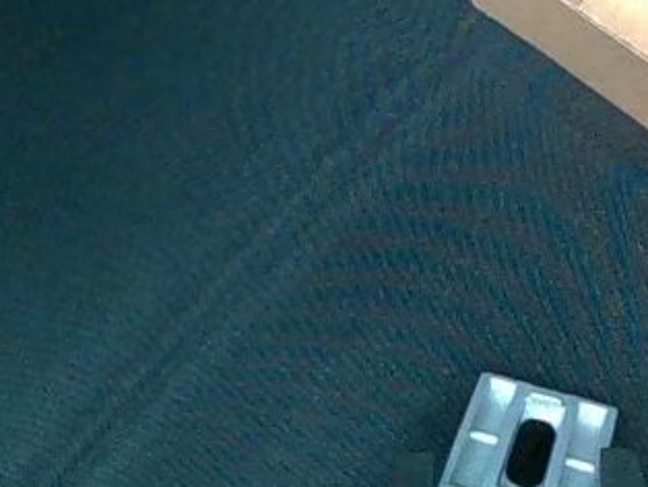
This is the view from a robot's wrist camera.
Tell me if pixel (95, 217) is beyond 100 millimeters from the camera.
Yep
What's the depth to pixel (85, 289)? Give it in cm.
24.1 centimeters
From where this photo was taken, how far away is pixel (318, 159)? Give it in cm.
23.1 centimeters
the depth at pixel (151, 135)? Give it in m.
0.247 meters
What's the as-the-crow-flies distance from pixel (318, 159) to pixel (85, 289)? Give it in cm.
7.4 centimeters
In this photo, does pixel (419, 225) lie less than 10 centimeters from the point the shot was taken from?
Nope
